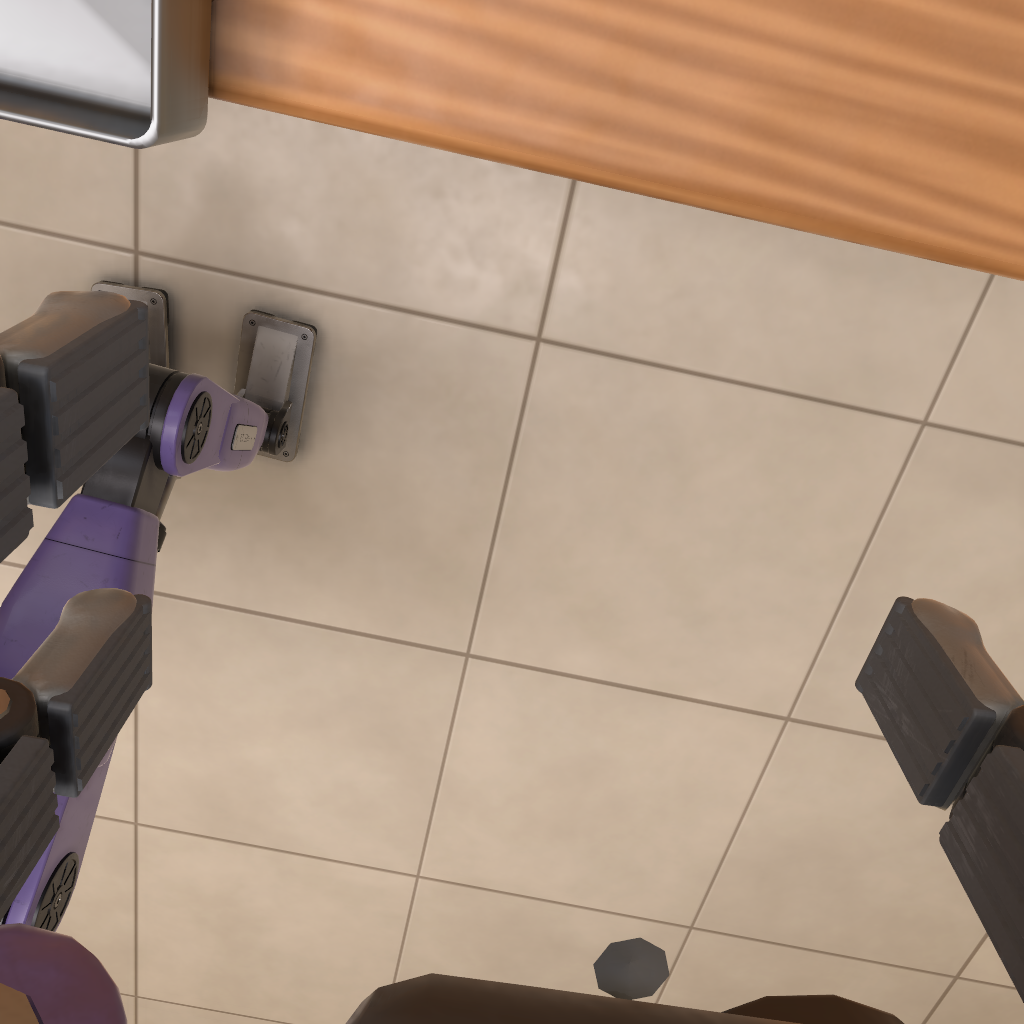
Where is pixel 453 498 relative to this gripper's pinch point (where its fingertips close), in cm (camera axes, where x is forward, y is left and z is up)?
(116.5, 9.0, 3.2)

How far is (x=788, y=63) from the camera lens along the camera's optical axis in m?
0.34

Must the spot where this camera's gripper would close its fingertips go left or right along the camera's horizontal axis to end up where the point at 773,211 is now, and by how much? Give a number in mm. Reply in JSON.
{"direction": "right", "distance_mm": 108}

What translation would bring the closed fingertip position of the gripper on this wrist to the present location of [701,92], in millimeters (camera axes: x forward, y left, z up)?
(195, -73, 178)

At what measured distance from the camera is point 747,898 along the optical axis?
66.44 inches

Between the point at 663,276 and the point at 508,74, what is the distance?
0.83 meters

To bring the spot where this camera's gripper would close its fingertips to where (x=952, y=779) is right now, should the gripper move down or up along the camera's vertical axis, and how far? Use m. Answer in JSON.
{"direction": "down", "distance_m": 0.029}

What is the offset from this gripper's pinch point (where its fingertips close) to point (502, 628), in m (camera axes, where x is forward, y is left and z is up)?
(1.271, 0.018, -0.178)

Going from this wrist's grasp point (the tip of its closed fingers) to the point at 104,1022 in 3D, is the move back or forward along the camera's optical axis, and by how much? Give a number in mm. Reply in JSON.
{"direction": "back", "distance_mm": 111}

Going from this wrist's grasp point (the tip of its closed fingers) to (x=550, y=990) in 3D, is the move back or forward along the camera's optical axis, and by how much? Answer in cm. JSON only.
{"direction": "back", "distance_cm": 12.9}

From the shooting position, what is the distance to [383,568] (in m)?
1.38

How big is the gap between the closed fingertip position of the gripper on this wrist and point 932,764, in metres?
0.07

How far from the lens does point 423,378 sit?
4.046ft

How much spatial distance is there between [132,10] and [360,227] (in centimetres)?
81.9

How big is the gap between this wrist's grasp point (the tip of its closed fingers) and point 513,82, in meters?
0.27

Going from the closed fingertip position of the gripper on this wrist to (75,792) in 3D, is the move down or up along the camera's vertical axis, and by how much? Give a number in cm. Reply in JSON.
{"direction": "down", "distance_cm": 3.3}

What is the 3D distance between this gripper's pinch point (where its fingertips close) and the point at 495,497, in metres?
1.16

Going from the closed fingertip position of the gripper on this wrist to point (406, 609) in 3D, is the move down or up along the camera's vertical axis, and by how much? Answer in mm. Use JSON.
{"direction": "down", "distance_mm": 146}

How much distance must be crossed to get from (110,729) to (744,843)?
5.433ft

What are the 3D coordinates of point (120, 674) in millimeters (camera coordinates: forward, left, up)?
(148, 66, -27)
